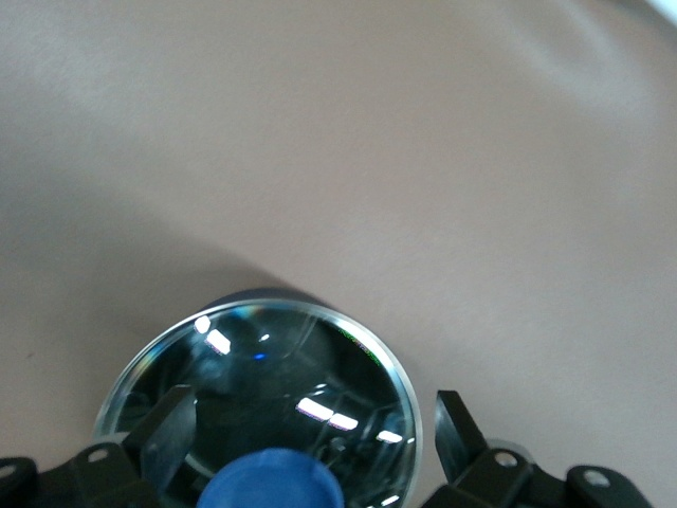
Tell me the distance from the viewpoint to the spot at pixel x=434, y=179. Answer in a sentence.
Answer: The z-distance from the camera to the spot at pixel x=434, y=179 is 30.9 cm.
the depth at the blue knob located at x=269, y=483? Answer in a sentence.
Answer: The z-distance from the camera to the blue knob located at x=269, y=483 is 16.1 cm.
How far into the scene is the spot at pixel x=191, y=37, counting from the camera? Answer in a sentence.
Answer: Relative to the camera, the spot at pixel x=191, y=37 sits at a depth of 27.2 cm.
The spot at pixel x=357, y=175 — depth? Answer in a sentence.
Answer: The camera is separated from the spot at pixel x=357, y=175 by 29.9 cm.
Is the separation between the spot at pixel x=627, y=300 and the camera under 20 cm? True or false?
Answer: False.
For this image, is the spot at pixel x=555, y=52 less than 20 cm away from the camera? True or false?
Answer: False.
distance from camera to the spot at pixel x=591, y=44? Answer in a sentence.
Answer: In this image, the depth of the spot at pixel x=591, y=44 is roughly 32.4 cm.
Determine whether the spot at pixel x=303, y=16 is positioned at a distance of less than 16 cm from the camera. True or false?
Answer: False.
